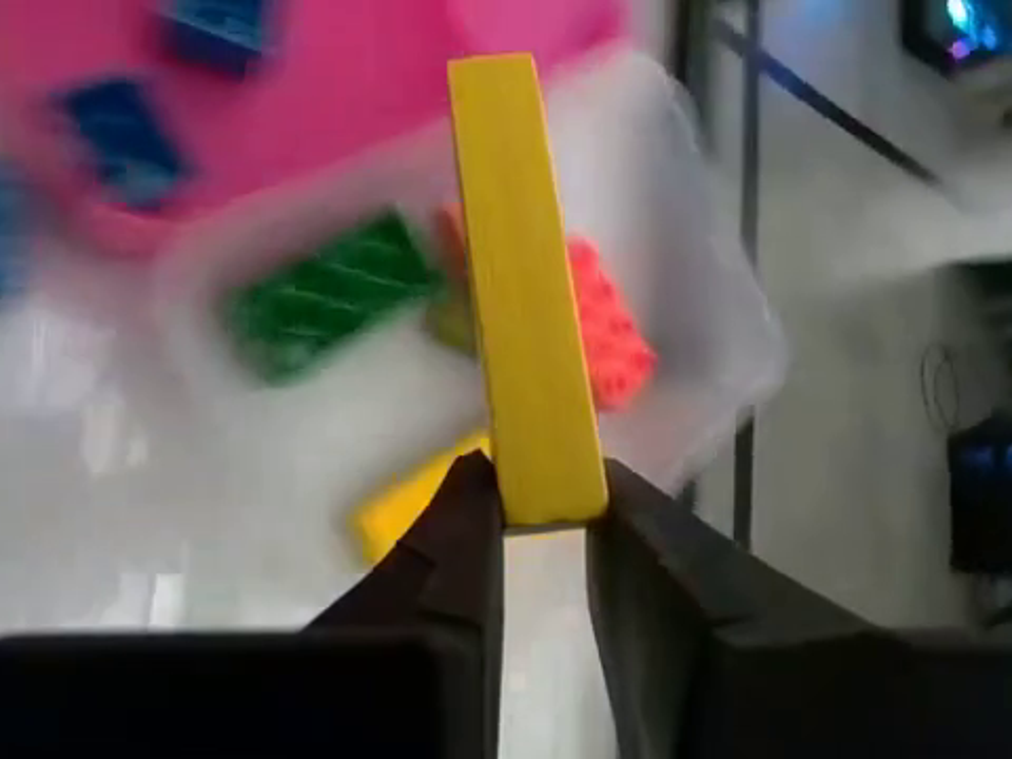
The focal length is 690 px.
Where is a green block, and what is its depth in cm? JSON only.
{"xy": [292, 315], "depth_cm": 20.1}
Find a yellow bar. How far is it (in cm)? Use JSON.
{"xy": [545, 433], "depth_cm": 9.0}
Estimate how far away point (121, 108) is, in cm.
18.3
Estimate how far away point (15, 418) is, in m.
0.182
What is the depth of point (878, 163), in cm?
229.8
